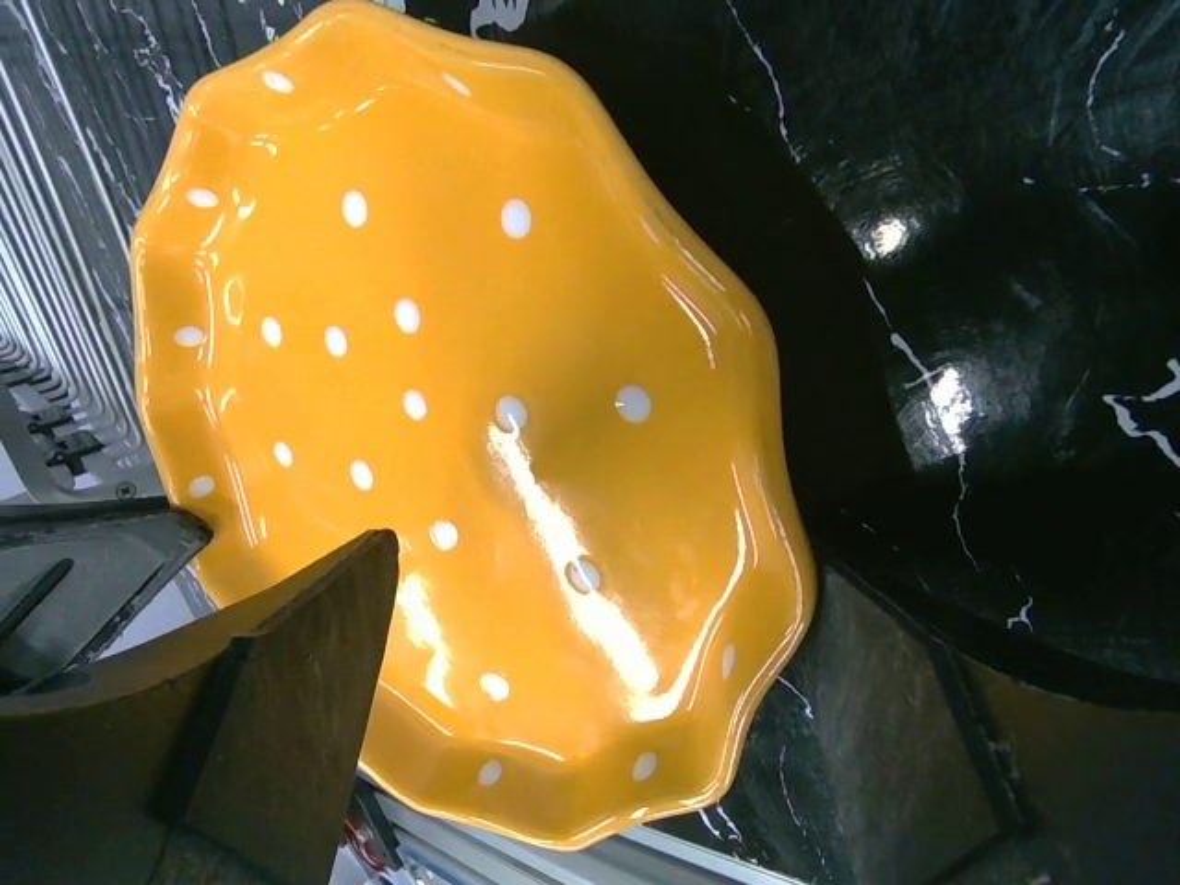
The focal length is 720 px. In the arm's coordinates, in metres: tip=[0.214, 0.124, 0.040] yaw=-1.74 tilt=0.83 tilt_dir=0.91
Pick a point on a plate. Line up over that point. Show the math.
Plate: at (432, 318)
Spot straight below the gripper: (601, 536)
Error right in the image ≈ -0.048 m
Error up in the image ≈ 0.037 m
Image right, in the arm's axes = (cos(yaw), sin(yaw)) = (cos(-1.74), sin(-1.74)) = (-0.168, -0.986)
Image up, in the arm's axes = (-sin(yaw), cos(yaw)) = (0.986, -0.168)
Move = error right × image right + error up × image up = -0.048 × (-0.168, -0.986) + 0.037 × (0.986, -0.168) = (0.045, 0.041) m
Goal = tip + move = (0.214, 0.124) + (0.045, 0.041) = (0.259, 0.165) m
Distance to move = √(0.045² + 0.041²) = 0.061 m
Lined up before the move (within 0.02 m)? 0.061 ≥ 0.02, so no
